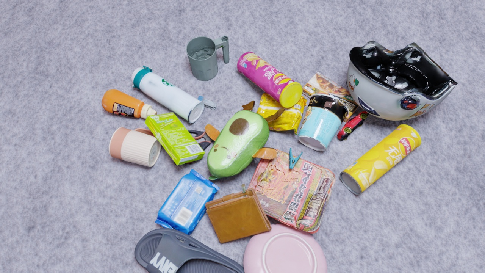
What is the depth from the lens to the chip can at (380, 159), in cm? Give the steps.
Edge pixels: (346, 187), (416, 130)
Real span across the view ~ 22.5 cm
Span in the image = sqrt((416 - 346)**2 + (187 - 130)**2) = 90 px
Focal length ~ 350 px
Distance = focal length * real span / span in the image = 350 * 22.5 / 90 = 87.5 cm
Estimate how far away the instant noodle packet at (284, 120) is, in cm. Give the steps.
Edge pixels: (257, 108), (302, 116)
Real span across the view ~ 12.2 cm
Span in the image = sqrt((302 - 257)**2 + (116 - 108)**2) = 46 px
Distance = focal length * real span / span in the image = 350 * 12.2 / 46 = 92.8 cm
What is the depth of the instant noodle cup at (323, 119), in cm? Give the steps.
Edge pixels: (333, 96), (305, 146)
Real span across the view ~ 14.7 cm
Span in the image = sqrt((333 - 305)**2 + (146 - 96)**2) = 57 px
Distance = focal length * real span / span in the image = 350 * 14.7 / 57 = 90.3 cm
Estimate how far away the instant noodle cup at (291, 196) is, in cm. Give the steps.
Edge pixels: (253, 175), (326, 204)
Real span across the view ~ 19.0 cm
Span in the image = sqrt((326 - 253)**2 + (204 - 175)**2) = 79 px
Distance = focal length * real span / span in the image = 350 * 19.0 / 79 = 84.2 cm
